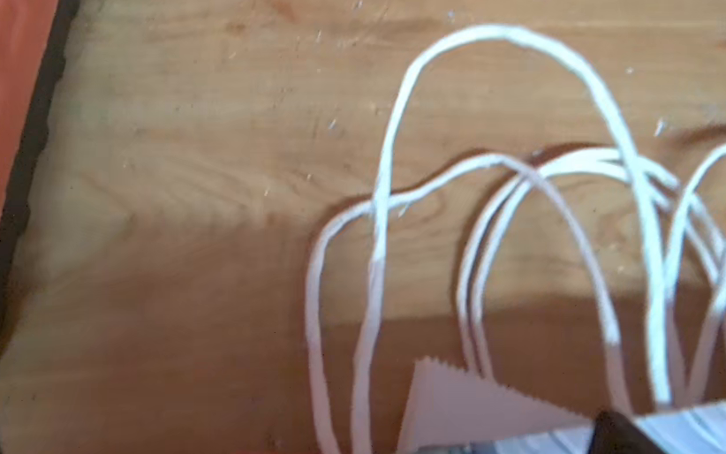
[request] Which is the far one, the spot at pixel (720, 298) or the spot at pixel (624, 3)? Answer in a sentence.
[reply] Measured from the camera, the farther of the spot at pixel (720, 298) and the spot at pixel (624, 3) is the spot at pixel (624, 3).
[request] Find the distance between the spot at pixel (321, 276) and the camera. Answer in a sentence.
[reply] The spot at pixel (321, 276) appears at a camera distance of 7.3in.
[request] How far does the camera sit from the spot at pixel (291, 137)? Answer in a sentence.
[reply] The spot at pixel (291, 137) has a depth from the camera of 7.9in.
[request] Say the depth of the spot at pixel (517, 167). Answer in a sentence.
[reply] The z-distance from the camera to the spot at pixel (517, 167) is 7.8in.
